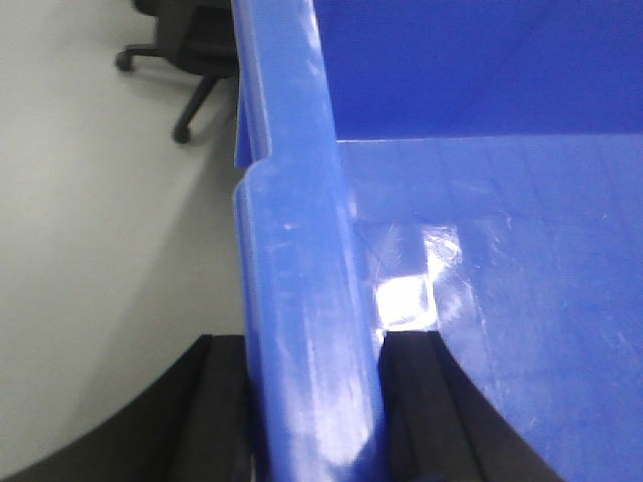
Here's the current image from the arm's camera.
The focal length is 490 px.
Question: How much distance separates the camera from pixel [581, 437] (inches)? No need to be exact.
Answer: Looks like 11 inches.

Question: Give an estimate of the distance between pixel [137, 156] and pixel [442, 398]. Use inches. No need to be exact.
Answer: I get 55 inches.

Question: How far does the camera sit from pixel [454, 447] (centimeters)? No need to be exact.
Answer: Around 7 centimeters.

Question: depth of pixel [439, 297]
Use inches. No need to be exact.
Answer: About 11 inches from the camera.

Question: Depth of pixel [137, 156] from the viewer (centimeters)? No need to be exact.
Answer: It's roughly 138 centimeters from the lens.

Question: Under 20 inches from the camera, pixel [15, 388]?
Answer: No

